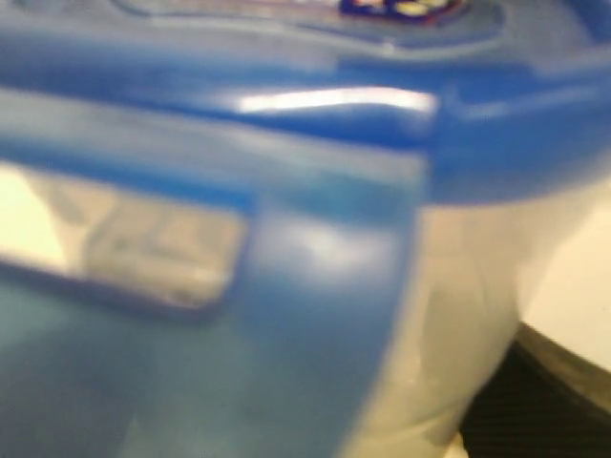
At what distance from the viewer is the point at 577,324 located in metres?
0.222

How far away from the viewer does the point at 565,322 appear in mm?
223

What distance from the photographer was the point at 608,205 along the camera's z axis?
0.284m

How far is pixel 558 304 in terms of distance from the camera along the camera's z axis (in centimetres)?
23.1

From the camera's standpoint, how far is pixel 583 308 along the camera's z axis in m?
0.229

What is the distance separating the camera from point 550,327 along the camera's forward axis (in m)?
0.221

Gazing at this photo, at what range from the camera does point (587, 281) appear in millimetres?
241
